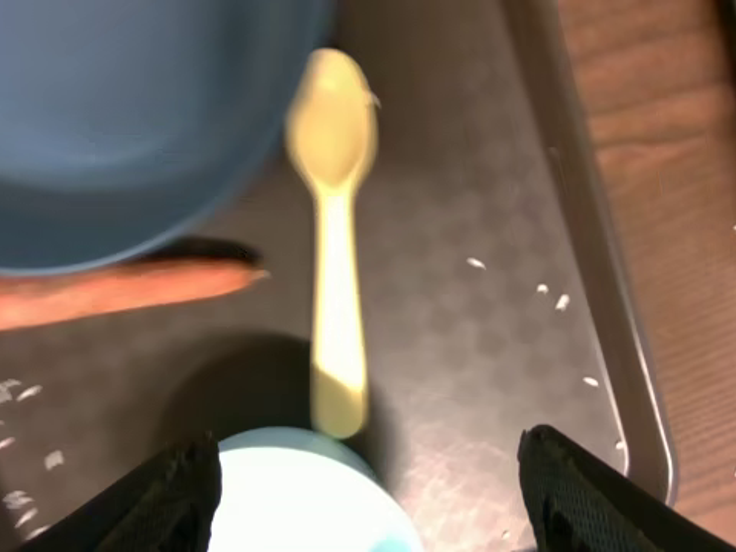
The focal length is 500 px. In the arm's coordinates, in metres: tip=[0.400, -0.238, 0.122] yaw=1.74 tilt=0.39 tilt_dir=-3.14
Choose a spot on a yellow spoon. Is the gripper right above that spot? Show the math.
Yellow spoon: pixel (333, 112)
Spot straight below the gripper: (344, 337)
Offset right in the image ≈ -0.006 m
Offset up in the image ≈ 0.091 m
Image right, in the arm's axes = (cos(yaw), sin(yaw)) = (cos(1.74), sin(1.74)) = (-0.168, 0.986)
Image up, in the arm's axes = (-sin(yaw), cos(yaw)) = (-0.986, -0.168)
Move = offset right * image right + offset up * image up = -0.006 * (-0.168, 0.986) + 0.091 * (-0.986, -0.168) = (-0.089, -0.021) m
Target = tip + move = (0.400, -0.238) + (-0.089, -0.021) = (0.311, -0.259) m
Distance to move = sqrt((-0.089)^2 + (-0.021)^2) = 0.091 m
Lined up (within 0.02 m)? 0.091 >= 0.02, so no
